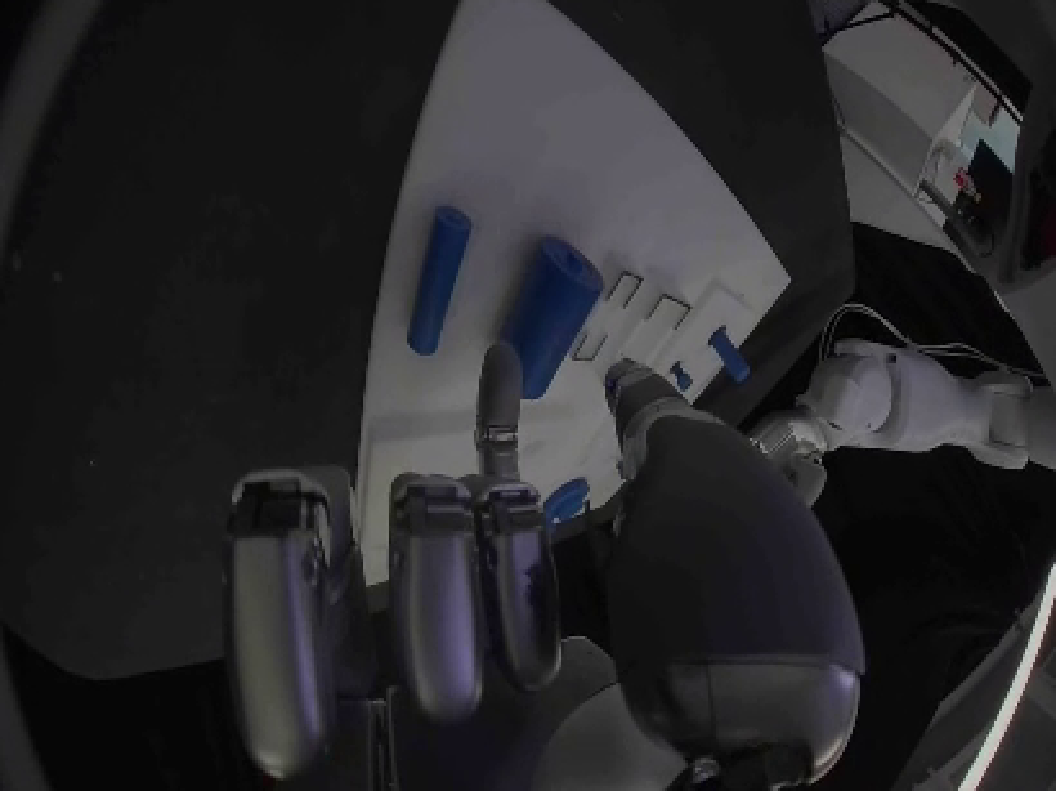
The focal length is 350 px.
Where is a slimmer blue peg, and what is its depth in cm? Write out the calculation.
Location: (439, 279)
Edge pixels: (419, 354), (455, 209)
Span in the image = sqrt((455 - 419)^2 + (354 - 209)^2) = 149 px
Actual span ≈ 5.0 cm
Depth = focal length * actual span / span in the image = 350 * 5.0 / 149 = 11.7 cm
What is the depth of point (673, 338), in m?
0.270
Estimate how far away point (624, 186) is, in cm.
14.8
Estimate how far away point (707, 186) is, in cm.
17.2
